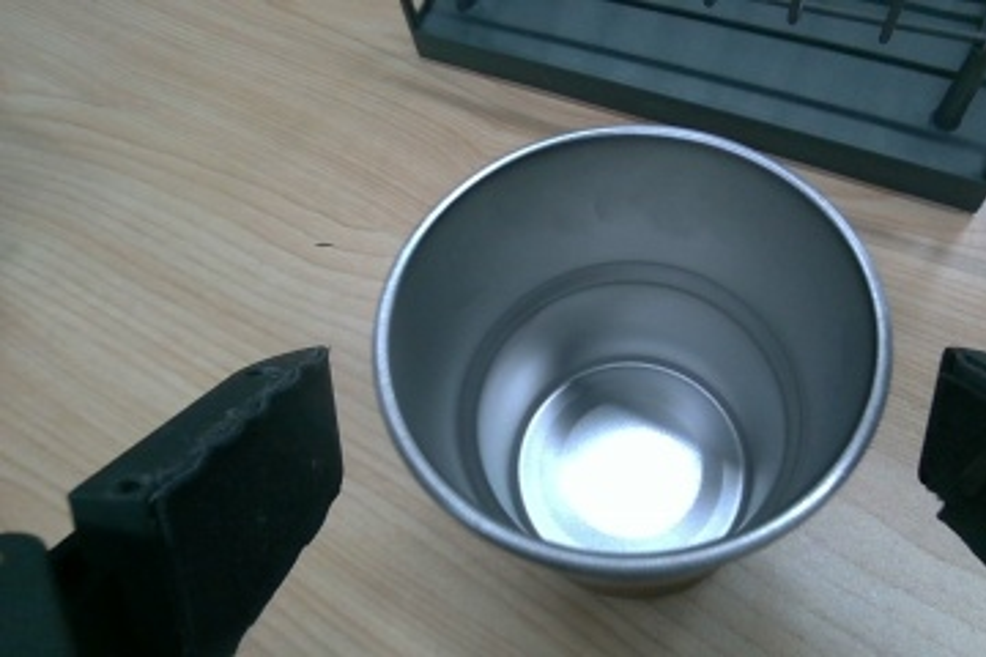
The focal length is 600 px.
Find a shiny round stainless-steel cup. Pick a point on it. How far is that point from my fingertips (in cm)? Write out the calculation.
Where the fingertips would meet: at (626, 362), depth ~ 11.2 cm
Shiny round stainless-steel cup: at (634, 327), depth ~ 14.2 cm
Ahead = object depth - fingertip depth = 14.2 - 11.2 = 3.0 cm
Right of the fingertips ~ 0.4 cm
Down from the fingertips ~ -0.7 cm
Total distance = sqrt(ahead**2 + right**2 + down**2) = sqrt(3.0**2 + 0.4**2 + (-0.7)**2) = 3.1 cm
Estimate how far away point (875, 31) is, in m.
0.207
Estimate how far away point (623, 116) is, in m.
0.233
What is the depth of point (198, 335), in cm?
20.0
